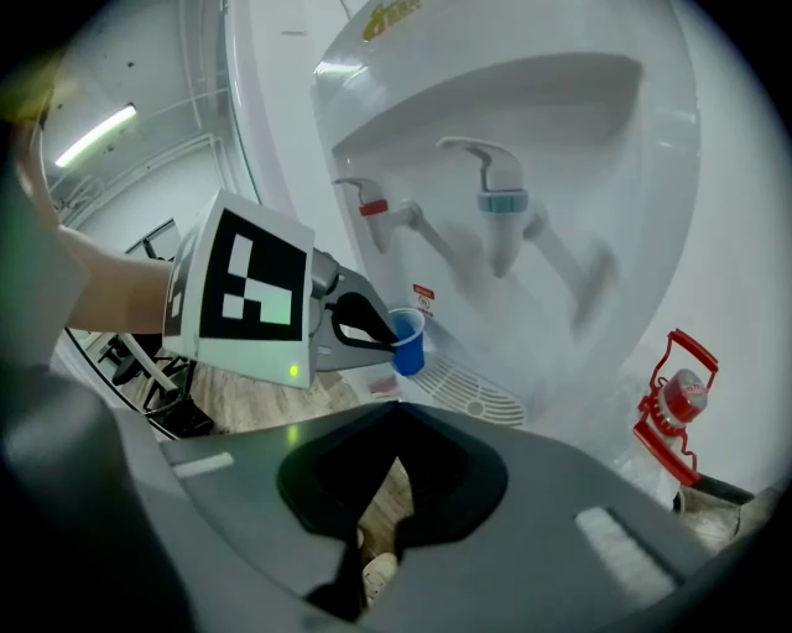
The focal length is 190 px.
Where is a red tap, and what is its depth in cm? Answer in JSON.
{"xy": [375, 208], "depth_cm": 14.4}
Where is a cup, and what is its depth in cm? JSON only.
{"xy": [408, 341], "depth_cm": 21.2}
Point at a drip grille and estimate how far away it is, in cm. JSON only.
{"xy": [477, 393], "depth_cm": 22.3}
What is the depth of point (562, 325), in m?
0.119
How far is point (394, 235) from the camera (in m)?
0.214
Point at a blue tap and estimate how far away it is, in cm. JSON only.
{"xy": [500, 205], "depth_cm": 7.3}
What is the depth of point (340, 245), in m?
0.665
